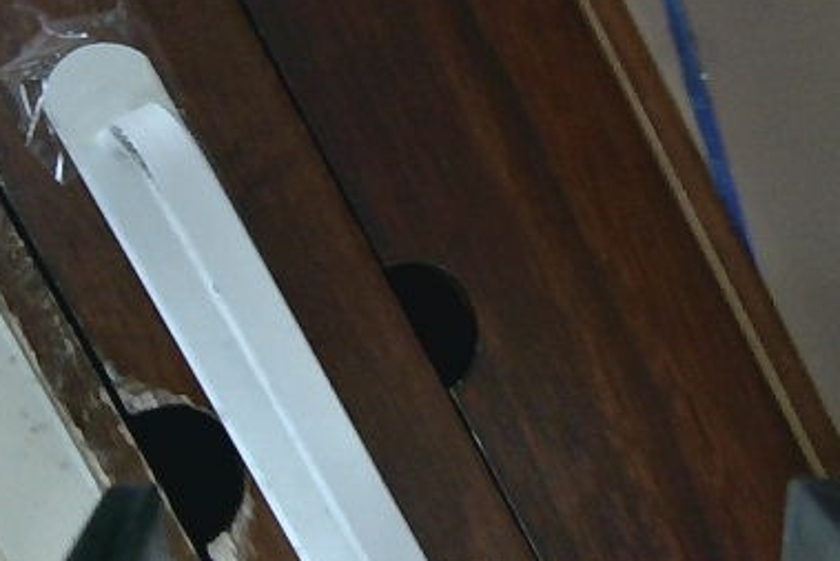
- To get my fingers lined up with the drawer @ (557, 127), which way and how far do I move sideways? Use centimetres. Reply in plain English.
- 3.3 centimeters right, roughly.
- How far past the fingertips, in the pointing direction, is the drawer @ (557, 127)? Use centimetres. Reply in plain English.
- 16.5 centimeters more.
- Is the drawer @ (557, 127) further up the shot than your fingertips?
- Yes.
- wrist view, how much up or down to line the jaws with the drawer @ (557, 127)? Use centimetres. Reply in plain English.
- You need 3.7 centimeters up.
